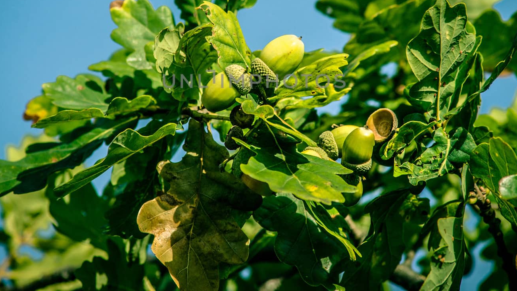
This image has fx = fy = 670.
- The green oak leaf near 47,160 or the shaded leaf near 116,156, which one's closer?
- The shaded leaf
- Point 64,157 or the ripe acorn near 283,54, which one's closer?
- The ripe acorn near 283,54
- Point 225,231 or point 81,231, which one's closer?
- Point 225,231
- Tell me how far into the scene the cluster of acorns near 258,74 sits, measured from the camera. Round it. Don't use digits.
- Thirty-two centimetres
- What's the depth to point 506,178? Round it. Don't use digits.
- Twenty-nine centimetres
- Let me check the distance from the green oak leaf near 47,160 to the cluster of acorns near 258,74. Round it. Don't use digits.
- Fourteen centimetres
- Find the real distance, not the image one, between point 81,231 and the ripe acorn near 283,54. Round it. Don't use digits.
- Twenty-five centimetres
